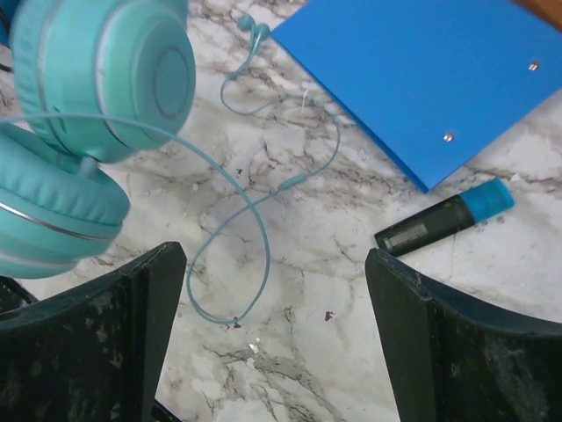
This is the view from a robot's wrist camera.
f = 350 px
[request] Give me the direct distance from the spot at column 477, row 63 to the spot at column 46, row 25. Report lengths in centimeters.
[reply] 30.0 cm
[request] More than 16 cm between the camera and the spot at column 477, row 63?
[reply] yes
[request] How far are the spot at column 21, row 265 and the spot at column 277, row 185 from each other in centimeters?
[reply] 20.8 cm
[request] Need depth of the spot at column 100, row 197 from the camera. Report lengths in centimeters.
[reply] 14.9 cm
[request] At what distance from the camera does the spot at column 277, row 185 appear in centimeters?
[reply] 31.6 cm
[request] Can you tell how far the spot at column 75, row 51 is from the camera in centimeters?
[reply] 13.2 cm
